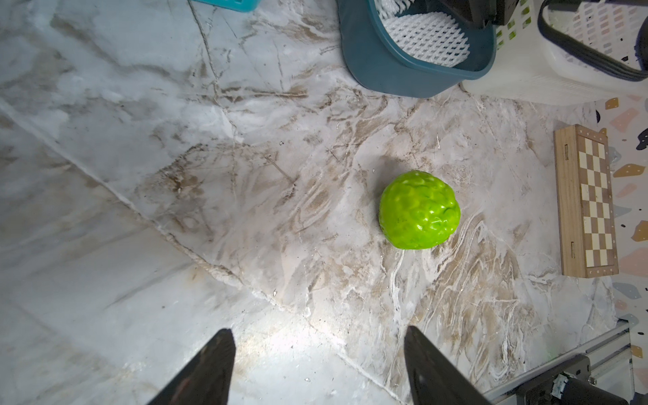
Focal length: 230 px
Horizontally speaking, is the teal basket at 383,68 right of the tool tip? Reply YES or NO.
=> YES.
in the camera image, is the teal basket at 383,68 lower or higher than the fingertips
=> Higher.
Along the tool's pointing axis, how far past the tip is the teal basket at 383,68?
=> 6.9 inches.
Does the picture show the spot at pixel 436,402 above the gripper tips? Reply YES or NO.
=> NO.
